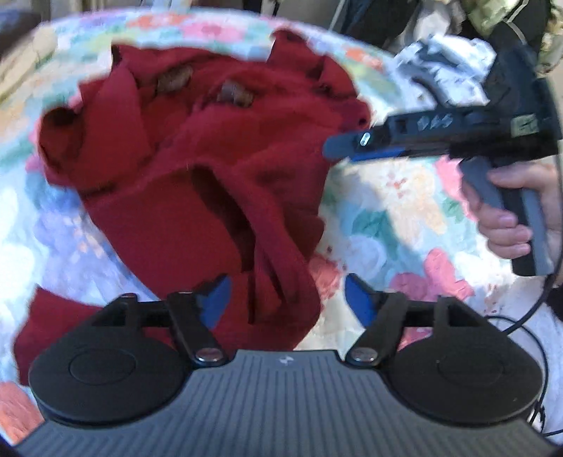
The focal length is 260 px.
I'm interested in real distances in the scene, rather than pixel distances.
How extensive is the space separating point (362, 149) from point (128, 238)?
0.176 m

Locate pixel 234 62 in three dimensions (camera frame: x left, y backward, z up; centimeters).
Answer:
(7.3, -32.4, 22.7)

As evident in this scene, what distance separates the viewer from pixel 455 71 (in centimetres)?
36.3

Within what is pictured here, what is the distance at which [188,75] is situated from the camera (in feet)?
0.856

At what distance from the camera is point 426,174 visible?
1.148ft

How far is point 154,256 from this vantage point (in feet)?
0.530

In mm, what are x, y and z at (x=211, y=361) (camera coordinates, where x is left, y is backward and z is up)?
(18, -58, -35)

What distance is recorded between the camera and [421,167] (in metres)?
0.355

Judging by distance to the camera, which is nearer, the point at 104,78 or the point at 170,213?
the point at 170,213

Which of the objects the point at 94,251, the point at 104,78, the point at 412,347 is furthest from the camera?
the point at 104,78

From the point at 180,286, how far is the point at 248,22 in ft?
2.237

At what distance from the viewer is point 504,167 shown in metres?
0.126

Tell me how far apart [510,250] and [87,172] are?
0.332 m

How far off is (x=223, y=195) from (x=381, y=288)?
0.154 m

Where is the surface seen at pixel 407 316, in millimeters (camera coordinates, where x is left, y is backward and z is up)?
(-45, -84, -35)

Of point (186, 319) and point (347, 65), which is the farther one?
point (347, 65)

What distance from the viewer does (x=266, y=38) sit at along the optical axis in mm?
482

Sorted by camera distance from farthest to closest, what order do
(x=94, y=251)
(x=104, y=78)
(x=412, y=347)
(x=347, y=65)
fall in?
(x=347, y=65), (x=104, y=78), (x=94, y=251), (x=412, y=347)

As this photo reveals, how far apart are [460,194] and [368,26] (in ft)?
3.141

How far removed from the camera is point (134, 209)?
0.535 ft

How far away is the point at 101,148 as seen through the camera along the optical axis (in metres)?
0.176

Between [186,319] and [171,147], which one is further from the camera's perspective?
[171,147]

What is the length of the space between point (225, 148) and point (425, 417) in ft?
0.765
